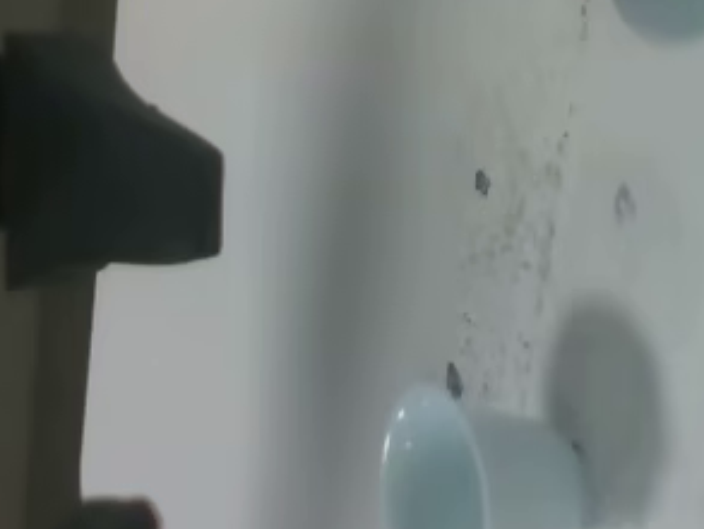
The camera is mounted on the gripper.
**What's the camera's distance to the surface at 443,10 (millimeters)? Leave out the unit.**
452

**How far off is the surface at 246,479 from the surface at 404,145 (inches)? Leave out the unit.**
8.1

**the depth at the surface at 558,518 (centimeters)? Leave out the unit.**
37.2

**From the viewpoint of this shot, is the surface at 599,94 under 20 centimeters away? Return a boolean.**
false

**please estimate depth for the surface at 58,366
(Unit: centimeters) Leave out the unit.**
263.5

